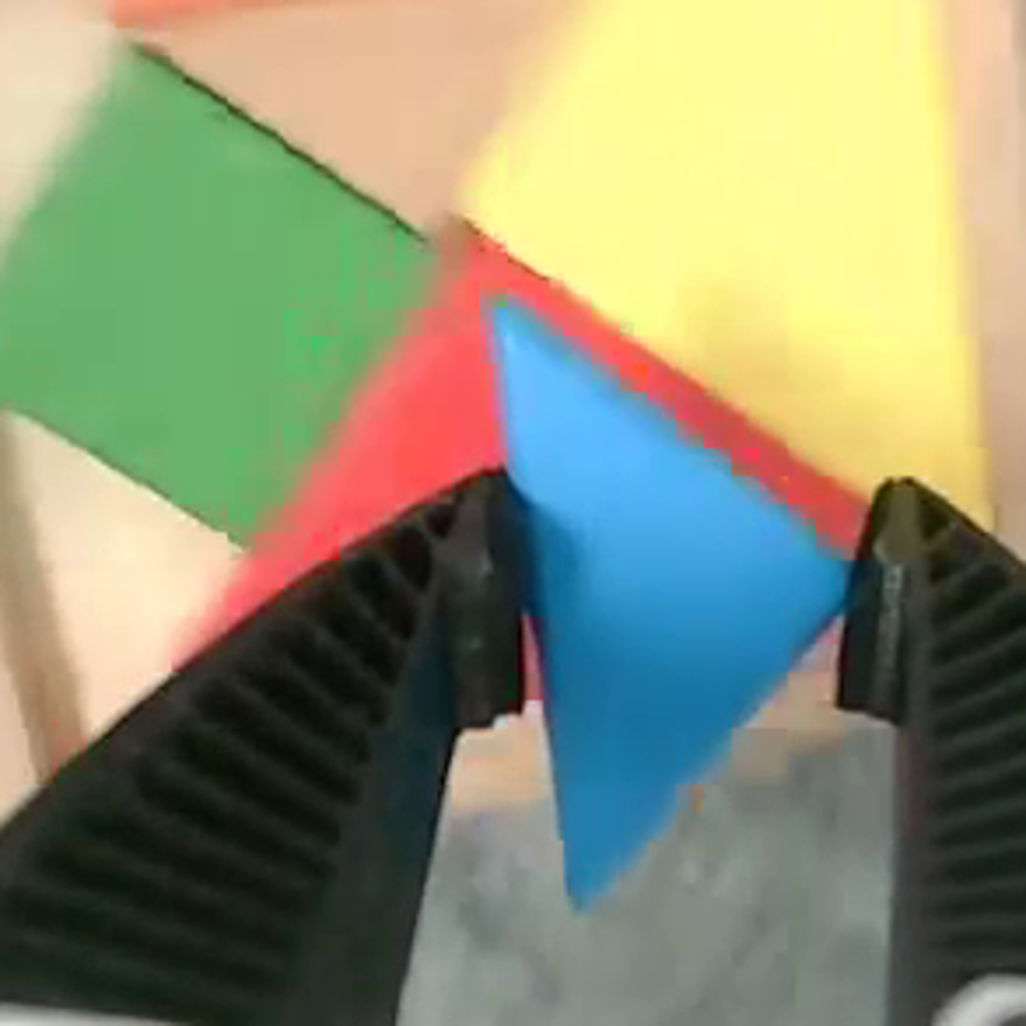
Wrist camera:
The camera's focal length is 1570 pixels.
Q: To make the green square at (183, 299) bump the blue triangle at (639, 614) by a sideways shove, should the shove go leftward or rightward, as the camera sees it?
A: rightward
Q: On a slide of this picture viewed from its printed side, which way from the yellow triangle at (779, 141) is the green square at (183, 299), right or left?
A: left
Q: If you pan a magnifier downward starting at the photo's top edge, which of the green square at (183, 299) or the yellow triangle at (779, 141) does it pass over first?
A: the yellow triangle
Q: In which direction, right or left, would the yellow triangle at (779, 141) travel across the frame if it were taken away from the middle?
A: right
